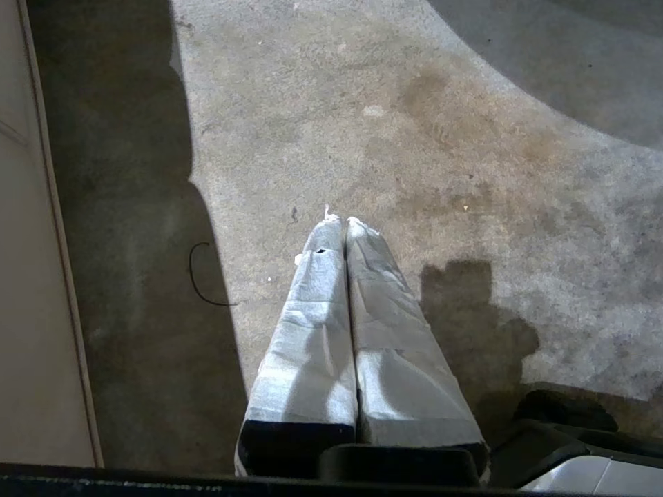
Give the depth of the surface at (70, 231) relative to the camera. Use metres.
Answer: 0.553 metres
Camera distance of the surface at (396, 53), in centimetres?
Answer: 60.9 centimetres
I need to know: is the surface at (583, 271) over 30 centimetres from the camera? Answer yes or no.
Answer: yes
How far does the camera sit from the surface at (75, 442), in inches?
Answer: 14.5 inches
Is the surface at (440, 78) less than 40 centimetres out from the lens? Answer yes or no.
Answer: no
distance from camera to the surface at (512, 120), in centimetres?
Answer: 62.0 centimetres
